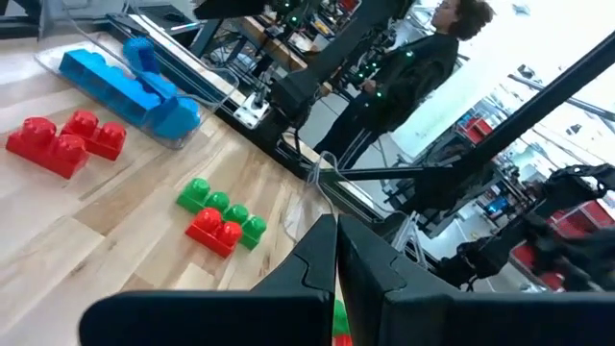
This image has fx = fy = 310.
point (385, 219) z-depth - 74.0 centimeters
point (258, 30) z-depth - 152.8 centimeters
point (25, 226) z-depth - 28.0 centimeters
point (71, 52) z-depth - 42.6 centimeters
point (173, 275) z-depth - 34.3 centimeters
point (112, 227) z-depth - 33.4 centimeters
